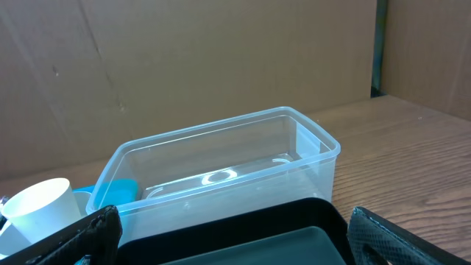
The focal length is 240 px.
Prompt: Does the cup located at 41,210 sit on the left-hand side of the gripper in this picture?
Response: yes

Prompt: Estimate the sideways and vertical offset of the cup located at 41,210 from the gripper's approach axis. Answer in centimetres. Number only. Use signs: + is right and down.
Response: [-23.8, 13.9]

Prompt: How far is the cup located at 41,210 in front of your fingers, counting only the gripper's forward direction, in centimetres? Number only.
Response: 15.1

